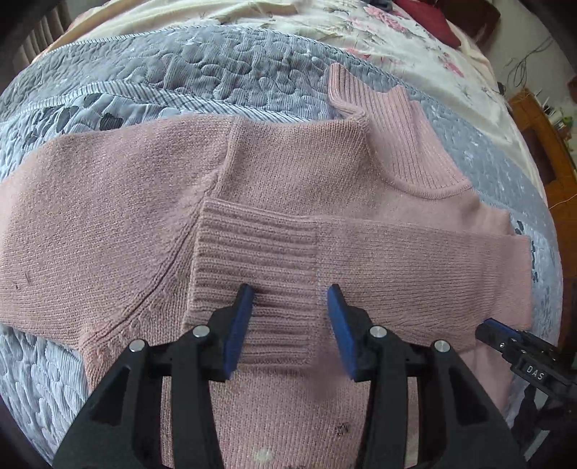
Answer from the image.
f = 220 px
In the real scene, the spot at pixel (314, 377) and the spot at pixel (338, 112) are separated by 22.4 centimeters, point to point.
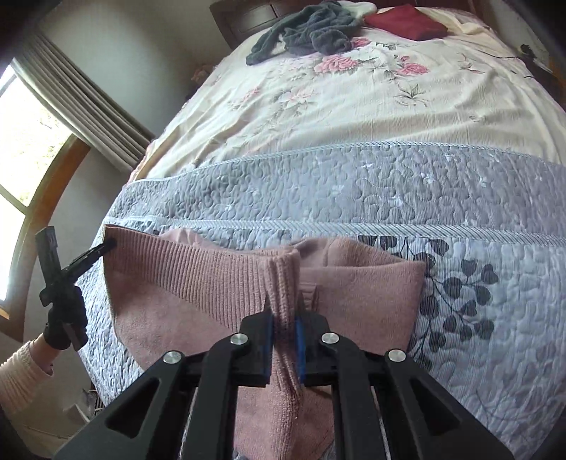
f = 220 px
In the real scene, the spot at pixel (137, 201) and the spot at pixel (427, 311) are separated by 81.7 centimeters, point to point.
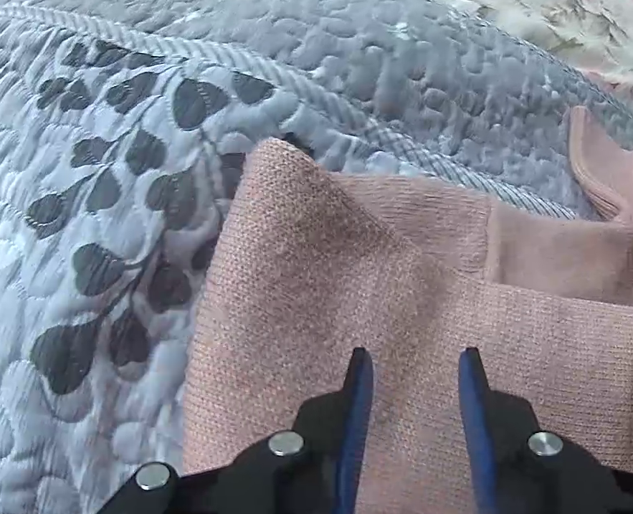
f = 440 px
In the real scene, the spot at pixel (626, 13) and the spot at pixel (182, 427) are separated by 69.2 centimeters, point to point.
